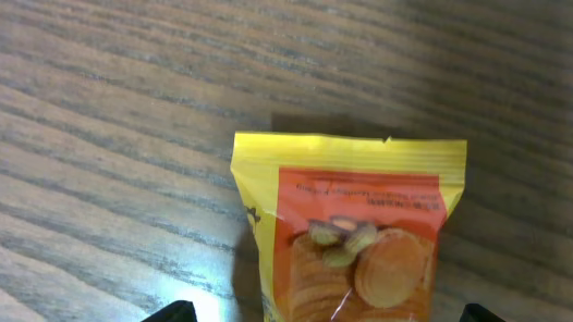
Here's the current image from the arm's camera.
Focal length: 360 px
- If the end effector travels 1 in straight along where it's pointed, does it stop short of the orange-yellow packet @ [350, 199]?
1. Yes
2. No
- 2
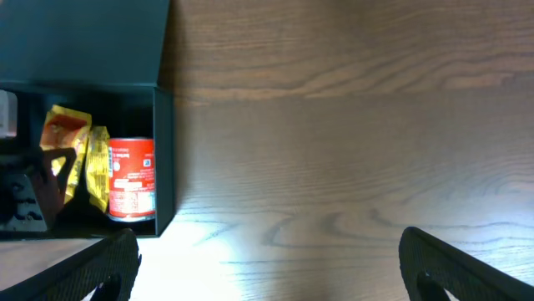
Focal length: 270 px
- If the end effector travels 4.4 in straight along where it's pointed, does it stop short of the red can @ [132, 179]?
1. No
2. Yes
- 2
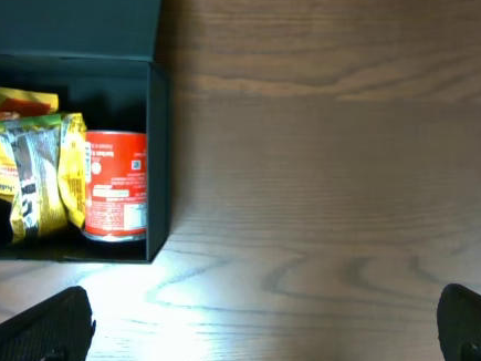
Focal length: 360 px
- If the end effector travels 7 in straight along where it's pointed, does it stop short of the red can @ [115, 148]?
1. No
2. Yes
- 2
